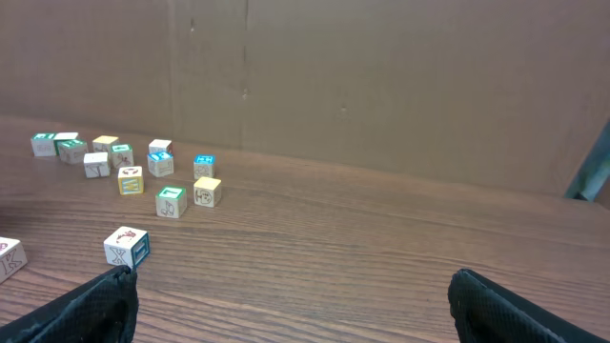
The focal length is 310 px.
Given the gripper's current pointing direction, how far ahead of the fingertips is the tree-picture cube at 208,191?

30.9 cm

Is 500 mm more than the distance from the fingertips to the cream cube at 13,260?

yes

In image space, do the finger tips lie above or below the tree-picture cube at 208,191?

below

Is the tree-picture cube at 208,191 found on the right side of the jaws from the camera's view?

no

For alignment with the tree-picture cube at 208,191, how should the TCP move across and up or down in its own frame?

13.4 cm to the left, 13.6 cm down

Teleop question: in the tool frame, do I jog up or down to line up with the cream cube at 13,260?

down

